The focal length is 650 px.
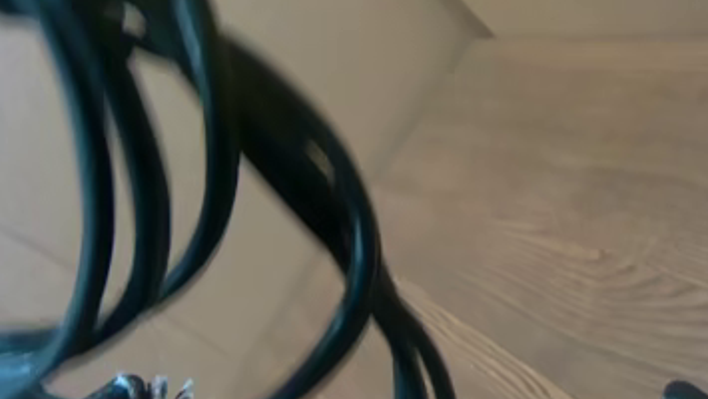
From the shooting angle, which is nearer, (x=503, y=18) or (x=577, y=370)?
(x=577, y=370)

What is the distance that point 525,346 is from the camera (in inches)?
22.95

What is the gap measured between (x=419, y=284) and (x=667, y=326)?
320 millimetres

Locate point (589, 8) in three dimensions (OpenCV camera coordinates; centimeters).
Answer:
(27.4, -22.2, 72.1)

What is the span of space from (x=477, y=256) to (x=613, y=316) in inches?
7.81

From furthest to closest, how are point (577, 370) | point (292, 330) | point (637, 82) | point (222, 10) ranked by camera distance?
point (292, 330) → point (222, 10) → point (637, 82) → point (577, 370)

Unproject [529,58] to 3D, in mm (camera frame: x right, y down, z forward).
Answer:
(238, -190, 848)

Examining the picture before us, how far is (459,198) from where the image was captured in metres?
0.79

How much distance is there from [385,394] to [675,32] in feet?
1.62

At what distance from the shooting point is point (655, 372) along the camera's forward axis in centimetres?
47.0

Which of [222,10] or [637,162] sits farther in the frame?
[222,10]

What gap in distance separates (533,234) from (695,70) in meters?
0.23

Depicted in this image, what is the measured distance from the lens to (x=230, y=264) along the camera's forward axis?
3.064 ft

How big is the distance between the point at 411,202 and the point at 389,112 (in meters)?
0.18

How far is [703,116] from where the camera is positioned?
1.849 ft

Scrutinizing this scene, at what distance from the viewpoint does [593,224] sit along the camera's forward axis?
598 millimetres

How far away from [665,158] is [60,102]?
2.250ft

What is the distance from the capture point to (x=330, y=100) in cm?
94.3

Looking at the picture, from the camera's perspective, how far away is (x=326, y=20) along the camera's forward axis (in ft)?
3.01

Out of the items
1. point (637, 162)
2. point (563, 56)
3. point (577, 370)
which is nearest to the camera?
point (577, 370)

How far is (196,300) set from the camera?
3.037 ft

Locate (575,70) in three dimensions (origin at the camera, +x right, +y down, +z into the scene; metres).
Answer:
(0.268, -0.155, 0.753)
